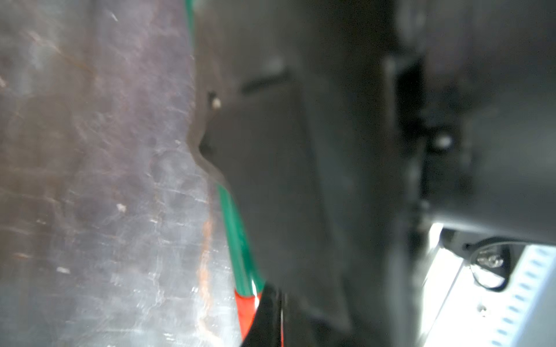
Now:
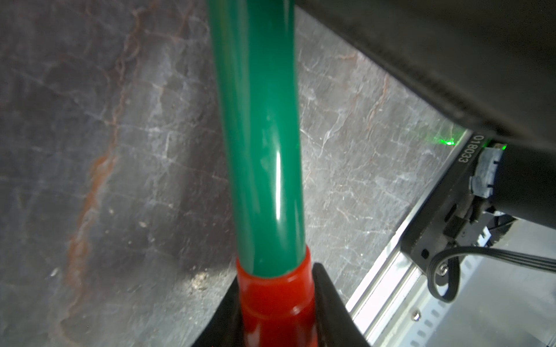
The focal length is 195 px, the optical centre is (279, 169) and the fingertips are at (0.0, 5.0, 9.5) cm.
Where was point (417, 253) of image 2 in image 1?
[458, 247]
